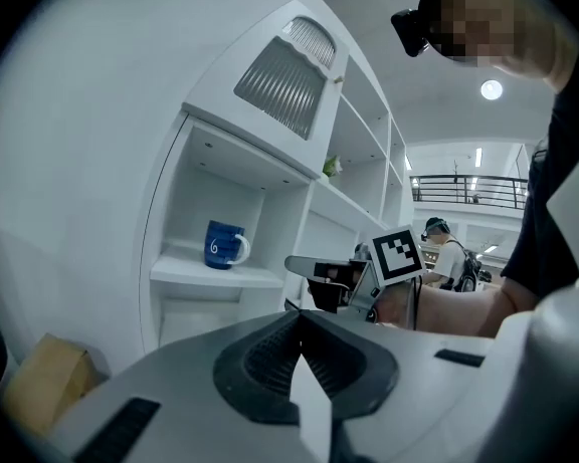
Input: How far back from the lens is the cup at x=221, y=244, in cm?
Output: The cup at x=221, y=244 sits about 28.1 cm away.
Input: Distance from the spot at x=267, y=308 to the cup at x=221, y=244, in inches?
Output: They're about 8.0 in apart.
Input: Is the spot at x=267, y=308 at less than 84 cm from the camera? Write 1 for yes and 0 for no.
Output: 1
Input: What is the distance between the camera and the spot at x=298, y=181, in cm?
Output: 33.9 cm from the camera.
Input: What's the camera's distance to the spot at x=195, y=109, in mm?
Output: Depth: 175 mm.
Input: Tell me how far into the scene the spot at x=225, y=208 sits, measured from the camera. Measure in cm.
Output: Looks like 45.5 cm.
